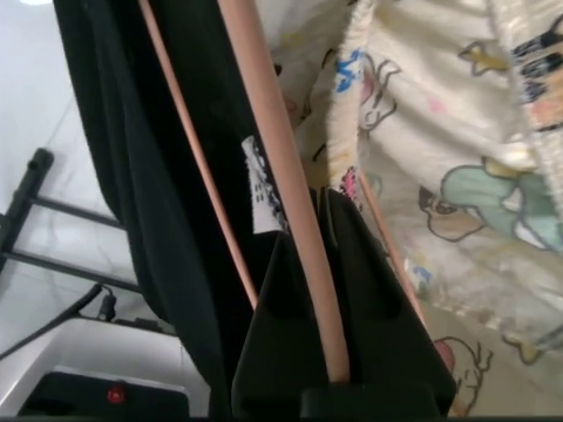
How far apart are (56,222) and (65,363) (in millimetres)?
396

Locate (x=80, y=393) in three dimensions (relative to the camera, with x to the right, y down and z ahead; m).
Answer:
(-0.376, 0.340, 0.694)

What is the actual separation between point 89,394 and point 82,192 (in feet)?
1.687

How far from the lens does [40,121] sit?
3.248 feet

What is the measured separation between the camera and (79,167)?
994 millimetres

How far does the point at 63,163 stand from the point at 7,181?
136 millimetres

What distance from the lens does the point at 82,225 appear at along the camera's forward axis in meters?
0.969

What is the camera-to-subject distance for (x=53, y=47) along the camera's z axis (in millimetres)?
1024

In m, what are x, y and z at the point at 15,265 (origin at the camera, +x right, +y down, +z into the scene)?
(-0.652, 0.133, 0.911)

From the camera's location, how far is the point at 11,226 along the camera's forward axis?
2.982 ft

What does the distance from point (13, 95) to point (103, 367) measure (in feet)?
2.480

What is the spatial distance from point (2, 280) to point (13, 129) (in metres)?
0.389

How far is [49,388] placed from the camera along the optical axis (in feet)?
2.245

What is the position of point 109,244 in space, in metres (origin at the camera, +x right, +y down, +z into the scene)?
(-0.449, 0.086, 0.976)

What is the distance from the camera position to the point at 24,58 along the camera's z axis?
1.005 meters

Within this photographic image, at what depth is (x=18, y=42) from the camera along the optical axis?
1.008 meters

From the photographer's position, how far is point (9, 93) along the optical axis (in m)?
0.982
